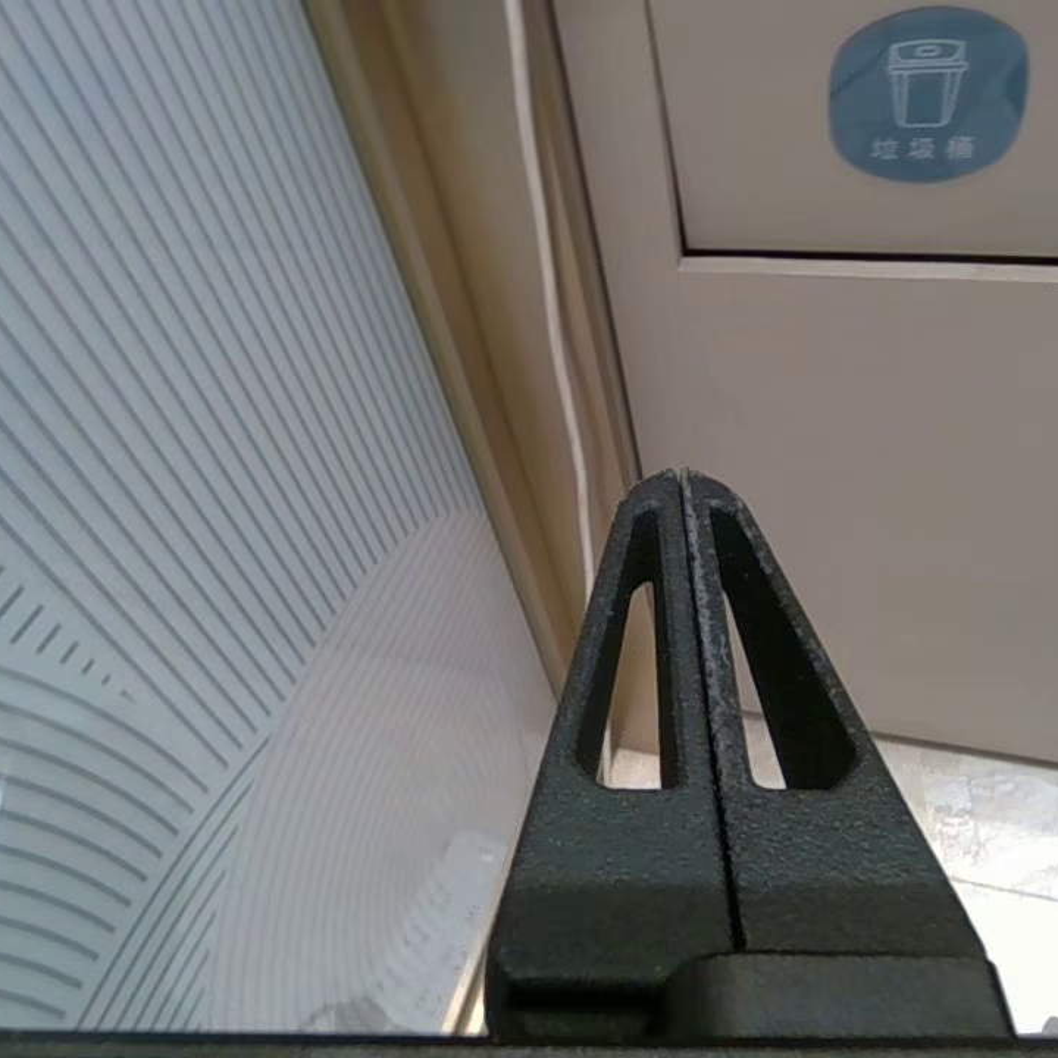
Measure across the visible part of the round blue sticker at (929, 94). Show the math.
Real span ≈ 9.9 cm
Opposite edges: (829, 94), (1026, 94)
Apparent span = 1026 − 829 = 197 px
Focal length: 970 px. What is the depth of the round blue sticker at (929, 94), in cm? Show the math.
Depth = focal length × real span / apparent span = 970 × 9.9 / 197 = 48.7 cm
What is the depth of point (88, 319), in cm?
35.1
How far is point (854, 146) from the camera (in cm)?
53.7
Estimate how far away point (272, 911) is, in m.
0.513
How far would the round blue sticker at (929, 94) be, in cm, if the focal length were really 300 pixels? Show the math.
Depth = focal length × real span / apparent span = 300 × 9.9 / 197 = 15.1 cm
